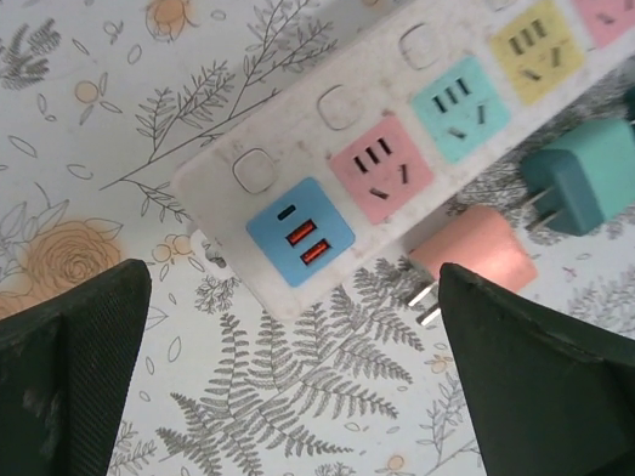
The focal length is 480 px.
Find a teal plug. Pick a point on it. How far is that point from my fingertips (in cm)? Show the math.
Where the fingertips would meet: pixel (291, 271), depth: about 14.9 cm
Teal plug: pixel (588, 174), depth: about 21.5 cm
Ahead = object depth - fingertip depth = 21.5 - 14.9 = 6.6 cm
Right of the fingertips: about 13.6 cm
Down from the fingertips: about -3.6 cm
Total distance = sqrt(ahead^2 + right^2 + down^2) = sqrt(6.6^2 + 13.6^2 + (-3.6)^2) = 15.5 cm
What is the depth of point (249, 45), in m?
0.21
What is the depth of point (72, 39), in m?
0.20
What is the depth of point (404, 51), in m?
0.19
